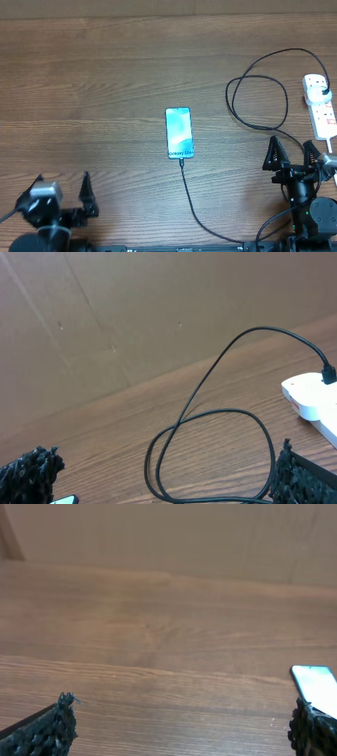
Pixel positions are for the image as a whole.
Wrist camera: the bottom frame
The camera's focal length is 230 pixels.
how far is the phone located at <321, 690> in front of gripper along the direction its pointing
Moving straight along its axis, the tool tip reaches the level of the phone located at <321, 690> after 24.7 cm.
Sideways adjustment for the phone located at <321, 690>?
Laterally, the phone located at <321, 690> lies away from the gripper tips by 23.7 cm to the right.
